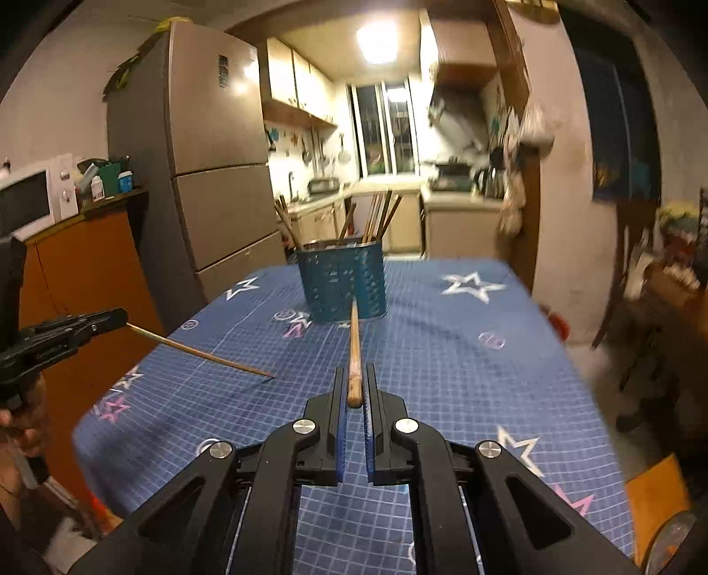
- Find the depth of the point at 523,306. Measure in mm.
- approx. 462 millimetres
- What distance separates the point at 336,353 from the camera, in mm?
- approx. 416 millimetres
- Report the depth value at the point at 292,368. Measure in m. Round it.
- approx. 0.39 metres
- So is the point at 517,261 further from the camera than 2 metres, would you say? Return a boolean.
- false
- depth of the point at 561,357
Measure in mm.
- approx. 314 millimetres
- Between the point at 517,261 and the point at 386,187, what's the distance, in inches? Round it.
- approx. 77 inches
